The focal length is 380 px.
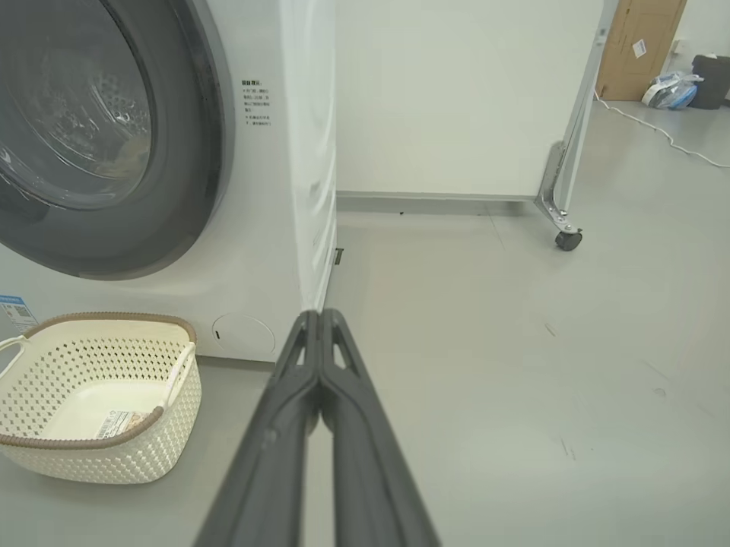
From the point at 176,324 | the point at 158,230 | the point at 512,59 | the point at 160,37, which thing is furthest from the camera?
the point at 512,59

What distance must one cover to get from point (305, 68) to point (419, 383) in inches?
20.51

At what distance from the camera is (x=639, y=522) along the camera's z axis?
1.664 ft

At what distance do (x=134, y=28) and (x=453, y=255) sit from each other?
83.6cm

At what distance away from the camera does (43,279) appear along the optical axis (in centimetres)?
56.6

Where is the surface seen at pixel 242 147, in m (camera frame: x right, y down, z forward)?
(-0.143, -0.148, 0.425)

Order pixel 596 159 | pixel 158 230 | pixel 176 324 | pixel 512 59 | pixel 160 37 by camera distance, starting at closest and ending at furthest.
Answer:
pixel 160 37 → pixel 158 230 → pixel 176 324 → pixel 512 59 → pixel 596 159

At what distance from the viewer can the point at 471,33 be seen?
0.923 meters

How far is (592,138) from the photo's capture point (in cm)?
196.4

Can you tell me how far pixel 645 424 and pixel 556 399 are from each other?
0.426 feet

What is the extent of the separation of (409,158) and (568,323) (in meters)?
0.591

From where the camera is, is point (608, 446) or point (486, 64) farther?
point (486, 64)

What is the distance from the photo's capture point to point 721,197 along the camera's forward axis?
1.388 m

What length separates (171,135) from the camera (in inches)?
16.09

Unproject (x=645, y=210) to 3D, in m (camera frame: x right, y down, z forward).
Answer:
(0.898, -0.205, 1.294)

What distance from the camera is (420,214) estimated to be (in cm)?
121.5

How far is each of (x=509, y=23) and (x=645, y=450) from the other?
3.007 ft

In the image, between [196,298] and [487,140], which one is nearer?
[196,298]

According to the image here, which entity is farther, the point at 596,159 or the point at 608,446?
the point at 596,159

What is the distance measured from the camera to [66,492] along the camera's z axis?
0.474 metres

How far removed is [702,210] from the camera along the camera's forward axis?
1295mm

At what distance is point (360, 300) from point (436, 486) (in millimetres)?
409

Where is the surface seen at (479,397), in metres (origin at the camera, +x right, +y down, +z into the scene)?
(0.189, 0.207, 0.654)
